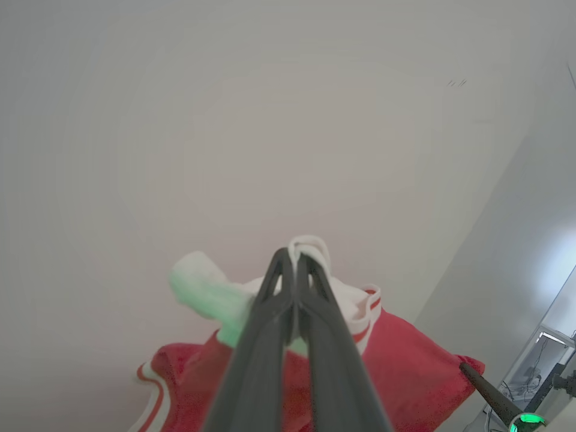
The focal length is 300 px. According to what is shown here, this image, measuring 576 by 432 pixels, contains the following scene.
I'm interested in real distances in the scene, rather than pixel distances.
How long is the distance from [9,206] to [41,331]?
11.8 cm

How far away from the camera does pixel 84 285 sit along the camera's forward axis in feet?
0.90

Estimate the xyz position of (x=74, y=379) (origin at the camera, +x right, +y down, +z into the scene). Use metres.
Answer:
(-0.215, 0.165, 0.299)

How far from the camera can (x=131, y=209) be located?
0.28m

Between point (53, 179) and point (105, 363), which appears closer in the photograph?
point (53, 179)

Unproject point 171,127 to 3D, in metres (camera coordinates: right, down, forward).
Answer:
(-0.110, -0.085, 0.282)

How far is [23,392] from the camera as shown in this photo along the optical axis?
28.2 cm

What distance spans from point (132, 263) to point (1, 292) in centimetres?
10.4

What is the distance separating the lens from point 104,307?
28.8cm

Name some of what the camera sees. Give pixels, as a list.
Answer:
- garment (408, 365)

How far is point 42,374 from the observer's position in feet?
0.93

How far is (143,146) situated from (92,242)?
0.10 meters

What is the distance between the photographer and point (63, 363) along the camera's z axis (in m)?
0.29

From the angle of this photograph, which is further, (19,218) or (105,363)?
(105,363)

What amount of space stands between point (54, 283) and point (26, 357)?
0.08 m

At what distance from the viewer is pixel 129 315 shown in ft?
0.99

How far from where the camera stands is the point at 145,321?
0.31 m
